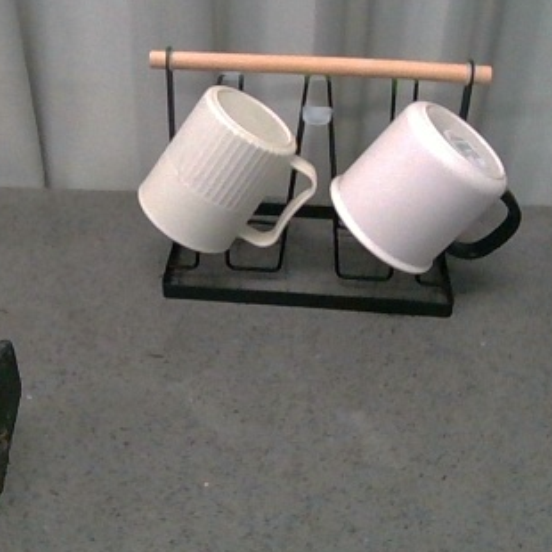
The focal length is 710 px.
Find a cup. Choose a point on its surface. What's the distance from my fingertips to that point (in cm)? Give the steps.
Where the fingertips would meet: pixel (293, 360), depth ≈ 10.0 cm
Cup: pixel (230, 155), depth ≈ 47.5 cm
Forward = object depth - fingertip depth = 47.5 - 10.0 = 37.5 cm
Right of the fingertips ≈ -1.3 cm
Down from the fingertips ≈ -5.3 cm
Total distance = √(forward² + right² + down²) = √(37.5² + (-1.3)² + (-5.3)²) = 37.9 cm
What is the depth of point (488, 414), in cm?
45.7
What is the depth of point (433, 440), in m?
0.44
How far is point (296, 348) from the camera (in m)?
0.51
